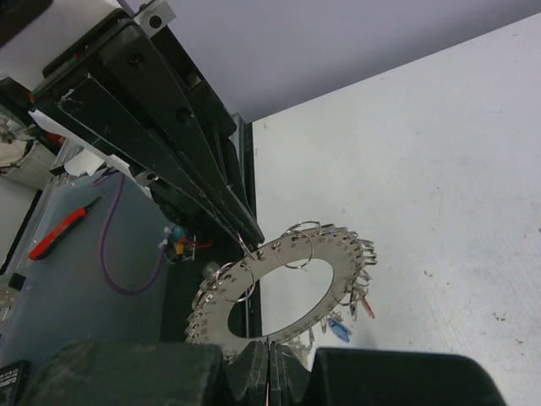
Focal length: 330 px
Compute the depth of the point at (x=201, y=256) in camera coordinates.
54 cm or so.
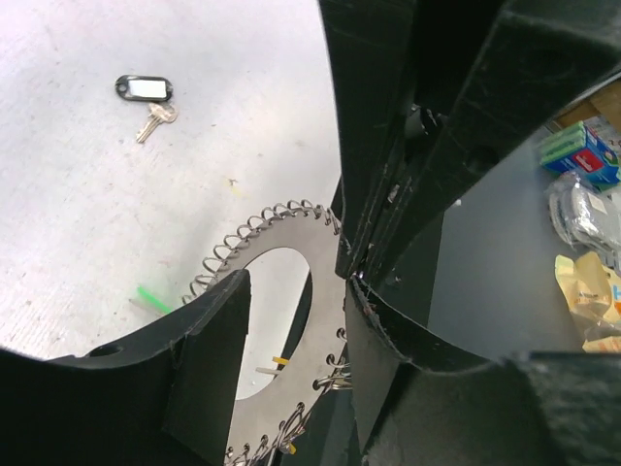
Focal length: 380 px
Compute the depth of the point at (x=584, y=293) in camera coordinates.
57 cm or so.
